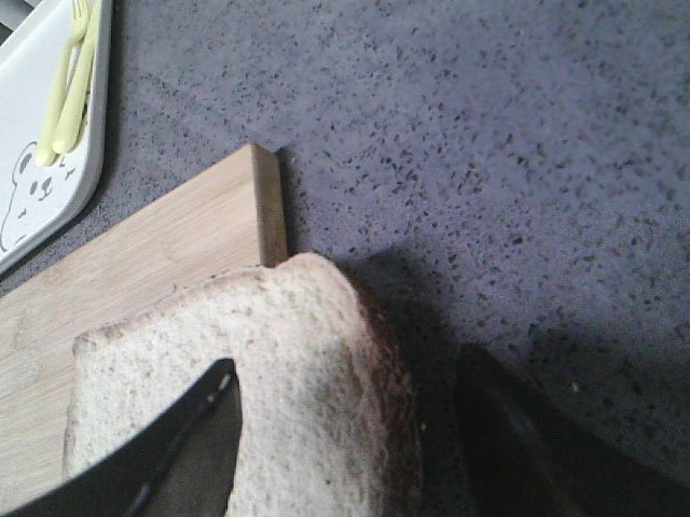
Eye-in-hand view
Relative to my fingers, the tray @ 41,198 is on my left.
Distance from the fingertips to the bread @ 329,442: 2.5 cm.
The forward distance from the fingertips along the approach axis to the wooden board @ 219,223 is 10.7 cm.
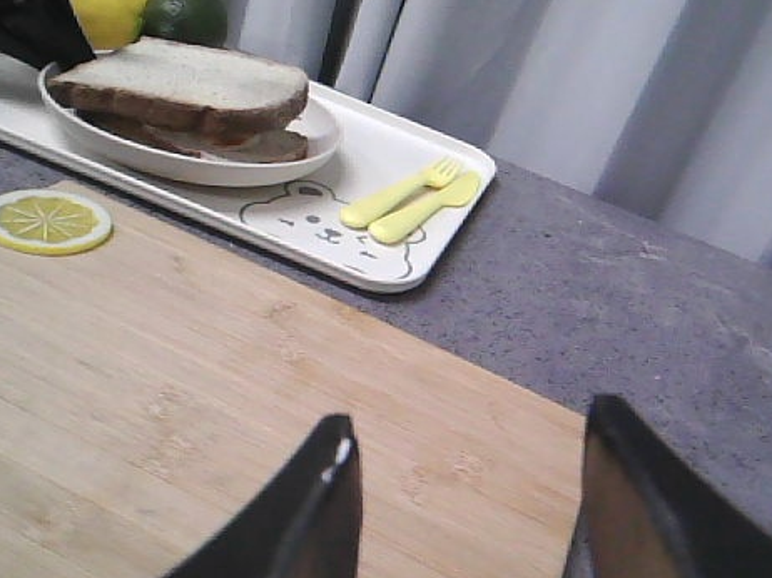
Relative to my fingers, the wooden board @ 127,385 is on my left.
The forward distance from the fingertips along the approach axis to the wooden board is 20.2 cm.
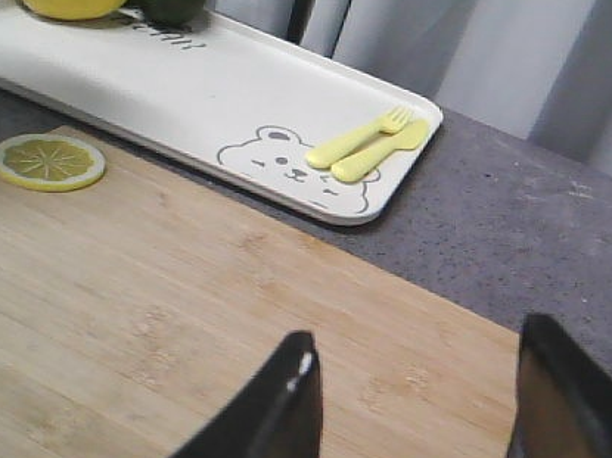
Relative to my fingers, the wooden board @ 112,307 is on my left.
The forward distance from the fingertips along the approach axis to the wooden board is 20.2 cm.
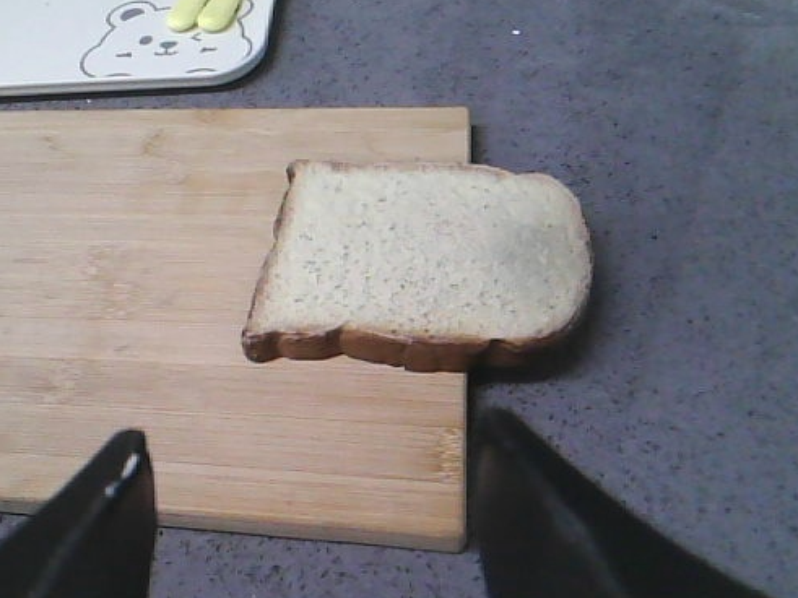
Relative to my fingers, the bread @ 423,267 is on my right.
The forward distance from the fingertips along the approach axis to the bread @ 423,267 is 21.6 cm.
